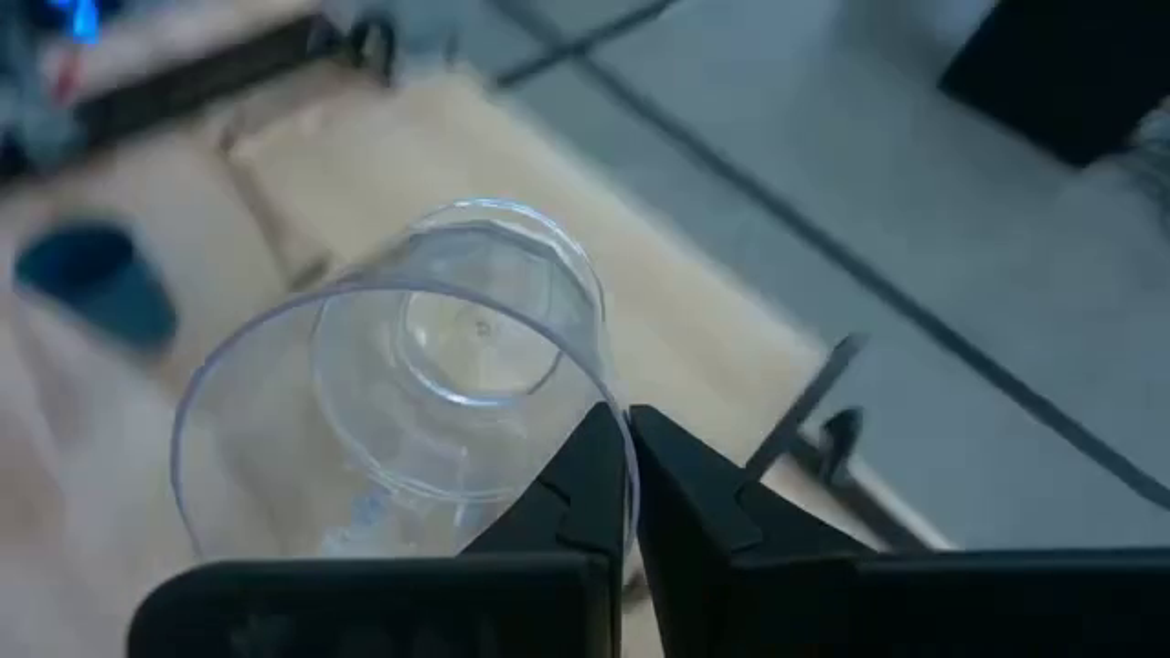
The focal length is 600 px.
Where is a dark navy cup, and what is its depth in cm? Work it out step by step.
Position in the image: (83, 265)
Edges: (82, 318), (130, 238)
Size in pixels = √((130 - 82)² + (318 - 238)²) = 93 px
Actual size ≈ 6.7 cm
Depth = focal length × actual size / size in pixels = 600 × 6.7 / 93 = 43.2 cm
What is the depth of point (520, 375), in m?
0.173
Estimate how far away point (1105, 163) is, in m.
2.143
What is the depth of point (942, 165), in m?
2.041
